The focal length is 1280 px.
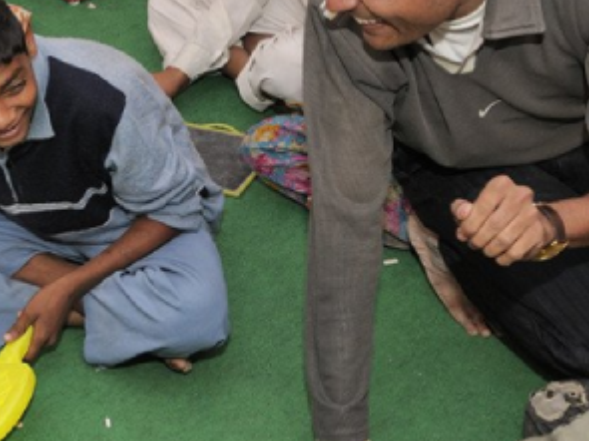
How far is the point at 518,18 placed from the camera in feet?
6.35

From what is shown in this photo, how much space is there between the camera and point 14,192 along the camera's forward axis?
7.77 feet

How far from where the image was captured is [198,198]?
2.48 metres

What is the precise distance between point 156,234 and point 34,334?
0.97 ft

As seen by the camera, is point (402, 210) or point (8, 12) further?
point (402, 210)

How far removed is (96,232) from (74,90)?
0.34 metres

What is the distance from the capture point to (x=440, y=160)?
2.25 metres

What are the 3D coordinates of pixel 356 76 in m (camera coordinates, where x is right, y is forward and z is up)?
(0.09, 2.02, 0.22)

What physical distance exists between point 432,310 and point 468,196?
37 centimetres

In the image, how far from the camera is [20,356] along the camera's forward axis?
2347 mm

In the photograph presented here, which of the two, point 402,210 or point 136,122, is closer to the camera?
point 136,122

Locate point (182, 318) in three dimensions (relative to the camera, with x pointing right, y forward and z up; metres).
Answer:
(-0.20, 2.34, -0.18)

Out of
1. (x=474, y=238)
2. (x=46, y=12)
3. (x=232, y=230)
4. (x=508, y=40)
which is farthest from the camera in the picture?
(x=46, y=12)

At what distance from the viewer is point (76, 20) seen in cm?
365

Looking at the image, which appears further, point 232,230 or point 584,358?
point 232,230

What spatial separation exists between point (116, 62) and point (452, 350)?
859 mm

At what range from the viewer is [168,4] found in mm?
3466

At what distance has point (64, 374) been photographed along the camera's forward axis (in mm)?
2434

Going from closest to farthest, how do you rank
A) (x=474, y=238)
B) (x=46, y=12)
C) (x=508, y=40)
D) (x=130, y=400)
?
(x=474, y=238), (x=508, y=40), (x=130, y=400), (x=46, y=12)

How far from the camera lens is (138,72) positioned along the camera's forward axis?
2386mm

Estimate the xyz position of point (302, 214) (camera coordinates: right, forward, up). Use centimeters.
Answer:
(2, 291, 1)

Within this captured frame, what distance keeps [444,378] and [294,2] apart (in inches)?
50.3

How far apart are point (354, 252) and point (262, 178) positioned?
94 cm
